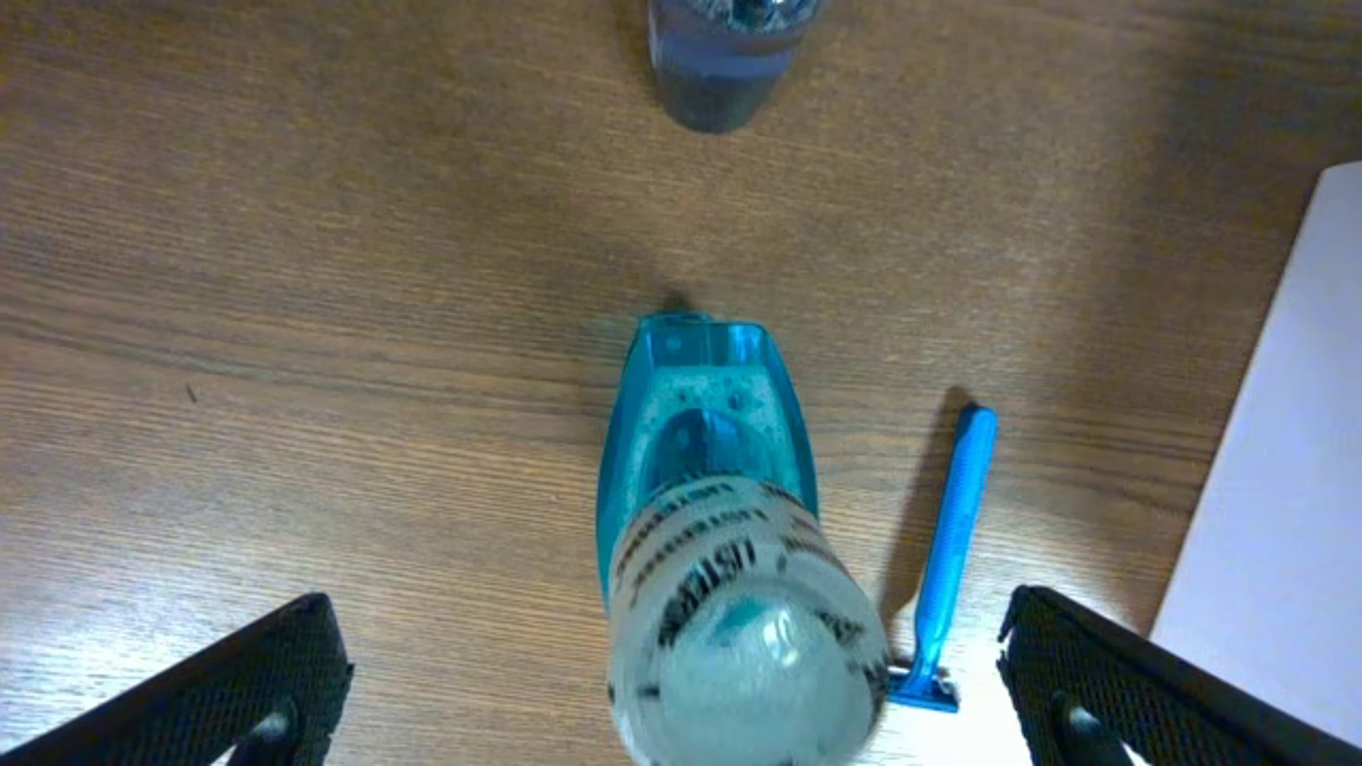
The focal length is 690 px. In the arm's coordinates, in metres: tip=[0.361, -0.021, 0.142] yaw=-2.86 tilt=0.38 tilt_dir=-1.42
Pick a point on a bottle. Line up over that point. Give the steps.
Bottle: at (750, 647)
Going straight down, the gripper lands at: (677, 628)
Offset right in the picture ≈ 0.006 m
Offset up in the picture ≈ 0.009 m (as if seen from straight overhead; perspective puts the point's pixel below the landing spot)
Picture right, in the arm's axes = (cos(yaw), sin(yaw)) = (cos(-2.86), sin(-2.86)) = (-0.961, -0.278)
Picture up, in the arm's axes = (-sin(yaw), cos(yaw)) = (0.278, -0.961)
Move = offset right * picture right + offset up * picture up = 0.006 * (-0.961, -0.278) + 0.009 * (0.278, -0.961) = (-0.003, -0.010) m
Target = tip + move = (0.361, -0.021) + (-0.003, -0.010) = (0.358, -0.031) m
Distance to move = sqrt((-0.003)^2 + (-0.010)^2) = 0.010 m
Lined up before the move (within 0.02 m)? 0.010 < 0.02, so yes
